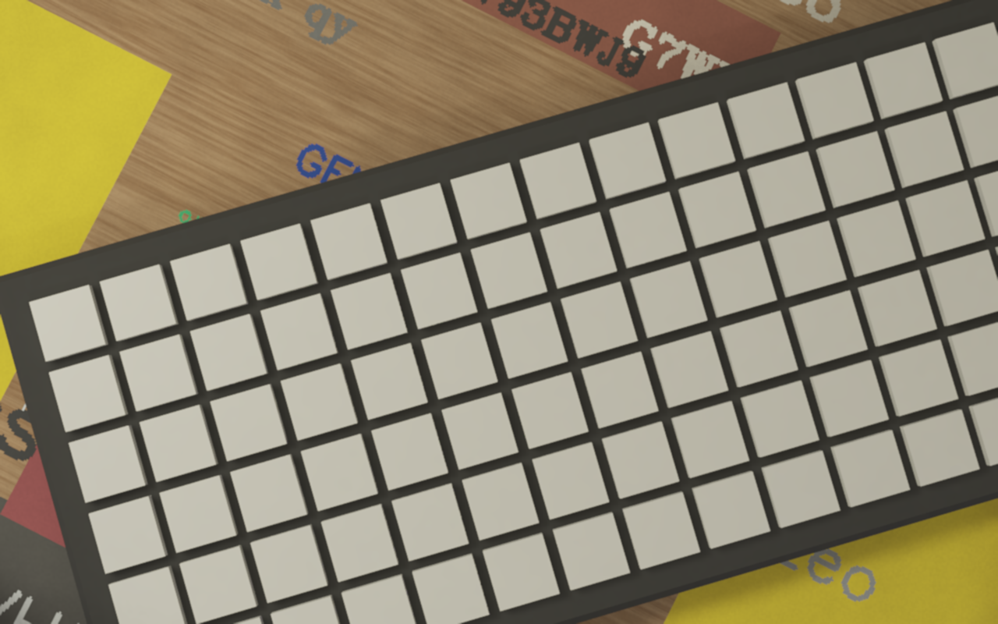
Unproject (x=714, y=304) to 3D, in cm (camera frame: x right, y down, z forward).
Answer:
(5.6, -0.2, 39.8)

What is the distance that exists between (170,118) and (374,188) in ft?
0.203

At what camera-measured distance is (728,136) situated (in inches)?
15.85

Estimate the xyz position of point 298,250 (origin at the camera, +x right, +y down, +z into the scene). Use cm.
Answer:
(-5.2, -1.6, 39.7)

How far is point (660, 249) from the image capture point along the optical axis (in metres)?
0.398

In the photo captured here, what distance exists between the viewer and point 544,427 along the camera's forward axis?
1.299 feet

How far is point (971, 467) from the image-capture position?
1.301ft

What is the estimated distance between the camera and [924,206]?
39.9cm

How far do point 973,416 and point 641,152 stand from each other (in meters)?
0.111

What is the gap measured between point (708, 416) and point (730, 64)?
0.094m

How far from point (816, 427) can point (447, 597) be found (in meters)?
0.106

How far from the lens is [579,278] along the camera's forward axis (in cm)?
39.8

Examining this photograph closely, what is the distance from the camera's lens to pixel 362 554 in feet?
1.293

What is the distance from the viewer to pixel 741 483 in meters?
0.396

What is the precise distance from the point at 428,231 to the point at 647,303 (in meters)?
0.060

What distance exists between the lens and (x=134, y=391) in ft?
1.296

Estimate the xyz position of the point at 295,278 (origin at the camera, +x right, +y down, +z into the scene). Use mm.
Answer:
(-53, -9, 397)

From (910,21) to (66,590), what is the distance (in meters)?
0.272
